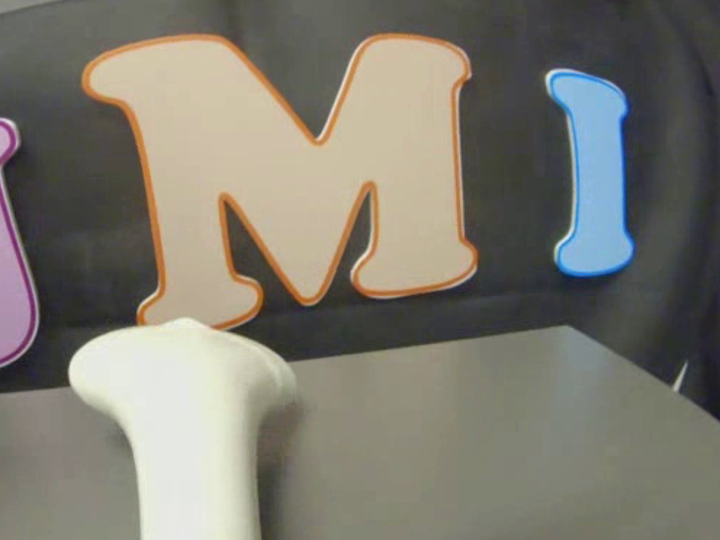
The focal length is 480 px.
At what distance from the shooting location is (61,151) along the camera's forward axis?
0.355 metres

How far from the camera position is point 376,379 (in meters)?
0.287

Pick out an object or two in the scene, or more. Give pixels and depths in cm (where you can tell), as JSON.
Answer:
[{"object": "garment steamer", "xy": [196, 511]}, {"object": "plain grey table", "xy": [507, 482], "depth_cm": 18.6}]

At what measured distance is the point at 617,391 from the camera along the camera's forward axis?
27.4 cm

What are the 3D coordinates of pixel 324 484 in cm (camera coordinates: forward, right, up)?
(18.4, -1.1, -10.3)

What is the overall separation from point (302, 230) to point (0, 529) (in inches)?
14.32

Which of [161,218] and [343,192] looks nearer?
[161,218]

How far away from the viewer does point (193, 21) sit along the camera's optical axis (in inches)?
14.39

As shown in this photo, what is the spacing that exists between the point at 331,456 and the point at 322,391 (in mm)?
69

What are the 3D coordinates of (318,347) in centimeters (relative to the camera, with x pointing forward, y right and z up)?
(47.4, -4.1, -9.0)

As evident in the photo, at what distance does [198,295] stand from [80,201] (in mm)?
151

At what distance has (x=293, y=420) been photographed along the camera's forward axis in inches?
9.34

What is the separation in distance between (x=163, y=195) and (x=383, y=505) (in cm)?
34.3

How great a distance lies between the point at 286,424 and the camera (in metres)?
0.232

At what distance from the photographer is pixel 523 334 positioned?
0.369 metres

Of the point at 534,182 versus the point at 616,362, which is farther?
the point at 534,182

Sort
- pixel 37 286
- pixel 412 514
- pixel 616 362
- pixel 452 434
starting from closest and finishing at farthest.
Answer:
pixel 412 514 → pixel 452 434 → pixel 616 362 → pixel 37 286

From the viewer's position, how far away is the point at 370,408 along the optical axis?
25.1 centimetres
